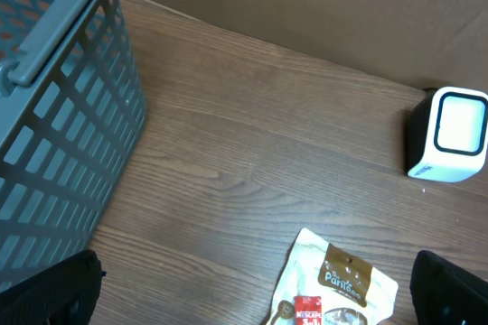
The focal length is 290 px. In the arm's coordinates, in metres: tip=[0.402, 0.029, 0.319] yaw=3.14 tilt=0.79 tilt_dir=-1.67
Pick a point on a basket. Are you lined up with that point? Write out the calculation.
Basket: at (53, 98)
Going straight down, the gripper lands at: (227, 264)
Error right in the image ≈ -0.134 m
Error up in the image ≈ 0.112 m
Image right, in the arm's axes = (cos(yaw), sin(yaw)) = (cos(3.14), sin(3.14)) = (-1.000, 0.002)
Image up, in the arm's axes = (-sin(yaw), cos(yaw)) = (-0.002, -1.000)
Move = error right × image right + error up × image up = -0.134 × (-1.000, 0.002) + 0.112 × (-0.002, -1.000) = (0.134, -0.112) m
Target = tip + move = (0.402, 0.029) + (0.134, -0.112) = (0.536, -0.083) m
Distance to move = √(0.134² + (-0.112)²) = 0.175 m
Lined up (within 0.02 m)? 0.175 ≥ 0.02, so no
